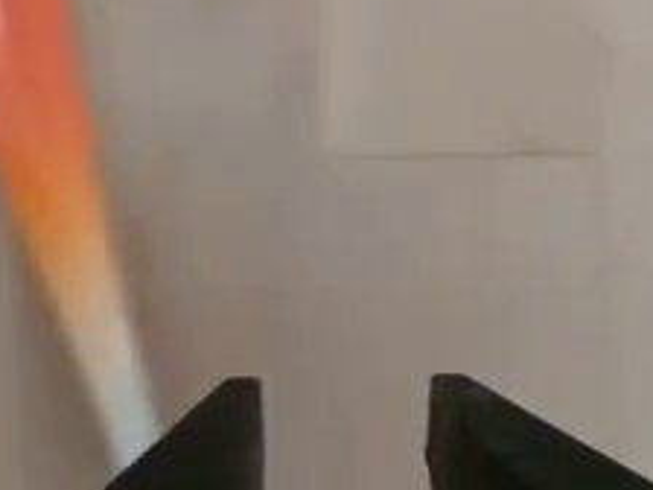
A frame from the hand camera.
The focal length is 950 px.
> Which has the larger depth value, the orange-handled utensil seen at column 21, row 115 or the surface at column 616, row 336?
surface at column 616, row 336
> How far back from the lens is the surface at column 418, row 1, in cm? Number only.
15.4
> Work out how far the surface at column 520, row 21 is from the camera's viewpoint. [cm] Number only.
16.0
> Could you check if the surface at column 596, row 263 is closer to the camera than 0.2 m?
yes
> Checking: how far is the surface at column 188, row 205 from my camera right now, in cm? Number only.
14.1
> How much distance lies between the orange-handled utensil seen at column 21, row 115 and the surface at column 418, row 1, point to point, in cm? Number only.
6.5
